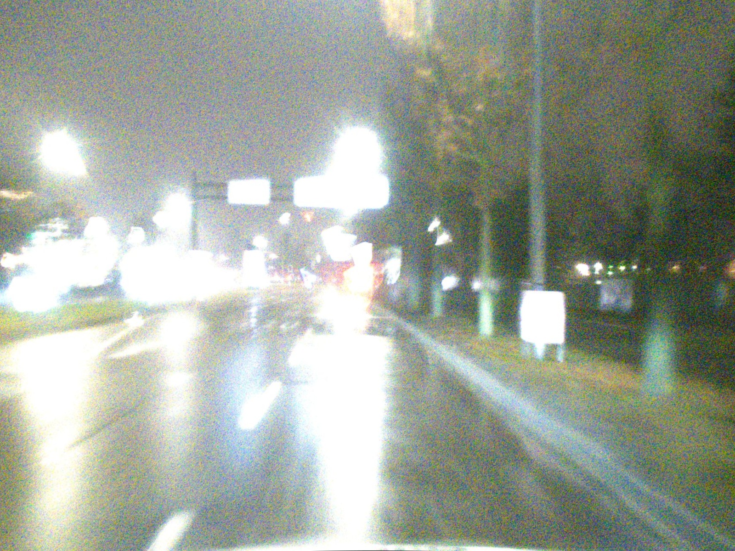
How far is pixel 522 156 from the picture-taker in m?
17.7

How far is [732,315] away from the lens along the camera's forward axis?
96.4 ft

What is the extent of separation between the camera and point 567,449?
6.88m

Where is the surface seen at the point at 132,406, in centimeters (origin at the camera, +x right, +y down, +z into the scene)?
(-275, 145, 868)

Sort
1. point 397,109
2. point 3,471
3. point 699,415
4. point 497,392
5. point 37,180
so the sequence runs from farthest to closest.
point 37,180 → point 397,109 → point 497,392 → point 699,415 → point 3,471

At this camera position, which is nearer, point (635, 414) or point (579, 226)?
point (635, 414)

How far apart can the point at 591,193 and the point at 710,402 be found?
34072 mm

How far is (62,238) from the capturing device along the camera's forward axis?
192ft

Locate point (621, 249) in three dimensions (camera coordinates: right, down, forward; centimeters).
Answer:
(1347, -133, 3929)

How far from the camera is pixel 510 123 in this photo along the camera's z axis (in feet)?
61.1

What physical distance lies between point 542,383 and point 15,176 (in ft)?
153

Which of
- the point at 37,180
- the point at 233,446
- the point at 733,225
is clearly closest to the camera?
the point at 233,446

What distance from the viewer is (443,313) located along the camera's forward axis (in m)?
28.0

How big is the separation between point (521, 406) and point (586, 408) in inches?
35.5

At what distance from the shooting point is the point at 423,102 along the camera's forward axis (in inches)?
764

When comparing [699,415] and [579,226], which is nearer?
[699,415]

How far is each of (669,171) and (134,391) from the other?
7092 millimetres

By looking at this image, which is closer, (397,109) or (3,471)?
(3,471)

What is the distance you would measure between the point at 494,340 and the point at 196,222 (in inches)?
1112

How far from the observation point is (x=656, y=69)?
8.39m

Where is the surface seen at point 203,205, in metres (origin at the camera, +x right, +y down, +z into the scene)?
(-9.31, -3.80, 42.15)

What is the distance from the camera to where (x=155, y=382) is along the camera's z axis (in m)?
10.7

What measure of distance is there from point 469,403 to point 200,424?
3412 millimetres
